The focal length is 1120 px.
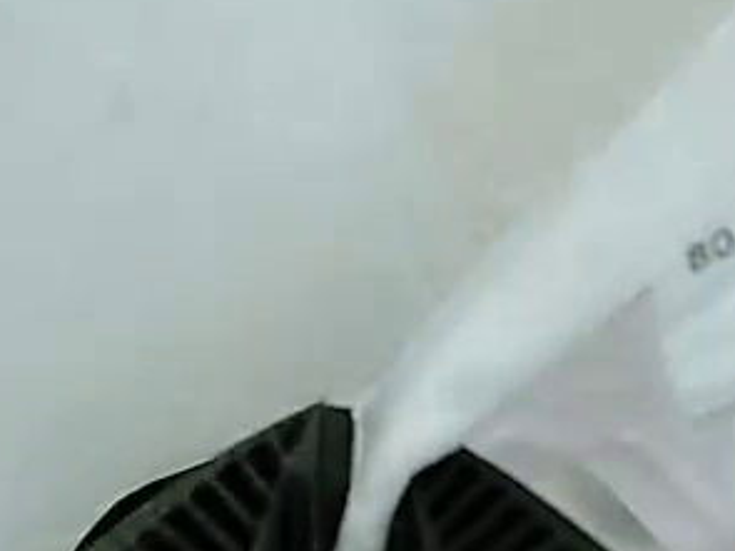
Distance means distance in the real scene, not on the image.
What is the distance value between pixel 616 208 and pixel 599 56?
239 millimetres

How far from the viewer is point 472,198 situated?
1.220 ft

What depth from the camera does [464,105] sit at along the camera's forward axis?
0.380 metres

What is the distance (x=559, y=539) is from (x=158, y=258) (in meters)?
0.346

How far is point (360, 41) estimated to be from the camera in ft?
1.337

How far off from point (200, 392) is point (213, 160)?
0.088 m

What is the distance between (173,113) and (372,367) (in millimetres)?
141

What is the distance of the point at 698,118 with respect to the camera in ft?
0.425

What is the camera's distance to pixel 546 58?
0.367 m

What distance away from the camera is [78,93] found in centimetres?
47.6

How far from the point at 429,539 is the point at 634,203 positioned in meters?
0.048

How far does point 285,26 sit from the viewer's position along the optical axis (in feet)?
1.401

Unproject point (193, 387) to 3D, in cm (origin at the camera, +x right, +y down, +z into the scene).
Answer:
(-6.4, 4.1, 41.3)

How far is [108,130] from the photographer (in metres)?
0.463

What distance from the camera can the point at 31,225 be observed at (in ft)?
1.557

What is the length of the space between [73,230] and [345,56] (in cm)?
13.7

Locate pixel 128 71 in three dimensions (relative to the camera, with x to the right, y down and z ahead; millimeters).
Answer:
(-97, -83, 464)

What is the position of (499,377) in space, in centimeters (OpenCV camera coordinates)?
(1.5, 1.2, 12.9)
